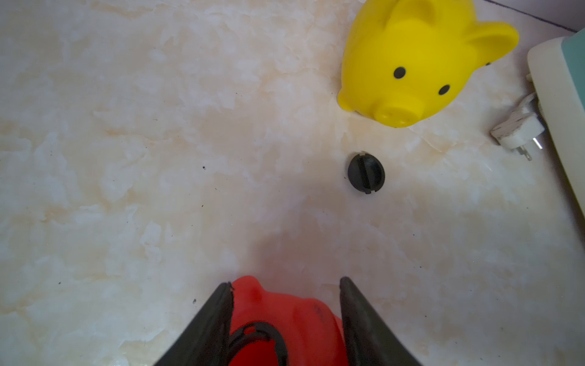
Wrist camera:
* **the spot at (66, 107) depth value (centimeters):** 18.0
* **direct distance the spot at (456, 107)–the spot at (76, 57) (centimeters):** 41.4
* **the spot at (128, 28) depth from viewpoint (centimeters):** 21.1
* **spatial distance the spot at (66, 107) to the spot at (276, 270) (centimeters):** 22.7
